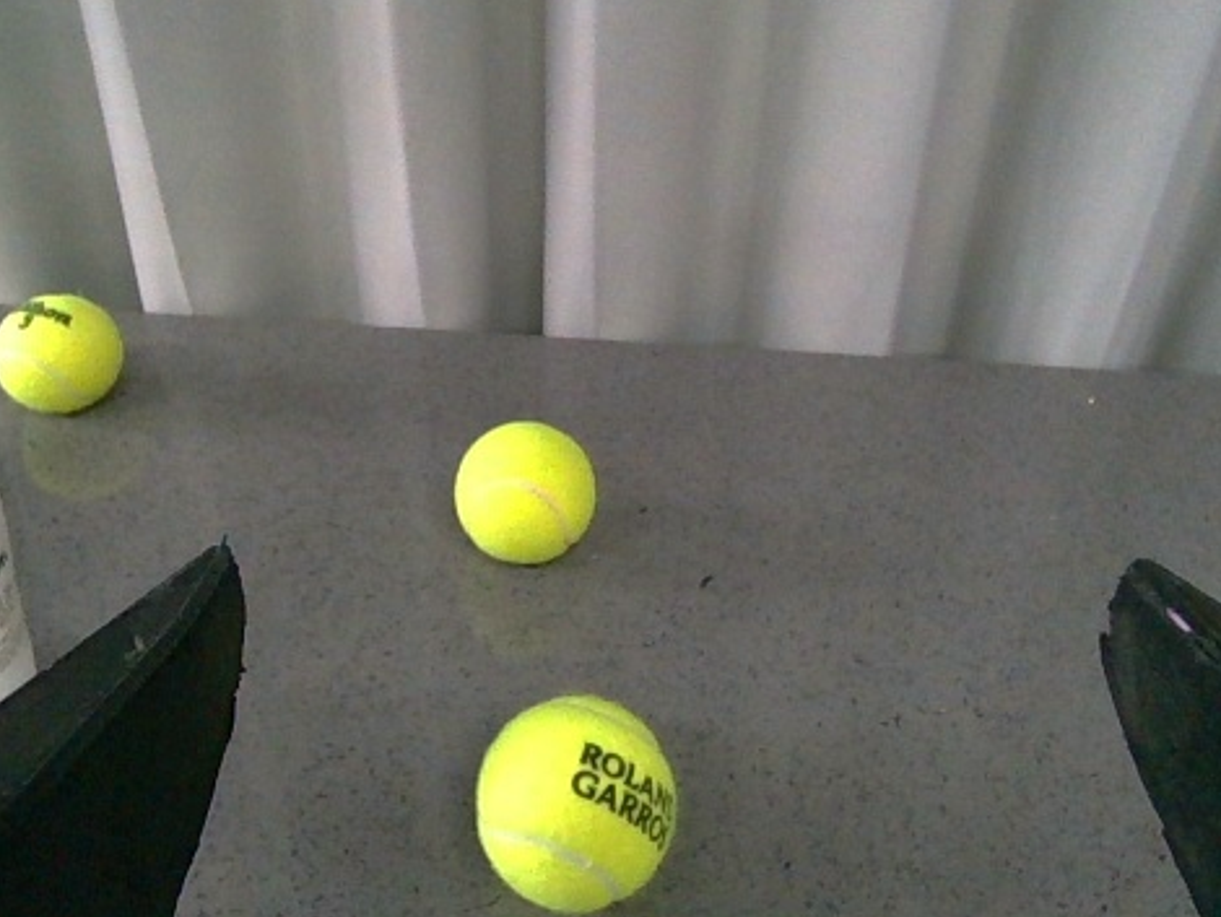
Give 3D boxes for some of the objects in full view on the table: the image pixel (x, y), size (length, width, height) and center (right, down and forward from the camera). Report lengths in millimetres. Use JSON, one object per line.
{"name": "yellow tennis ball", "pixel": [578, 803], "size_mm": [60, 55, 65], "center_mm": [-12, 125, 360]}

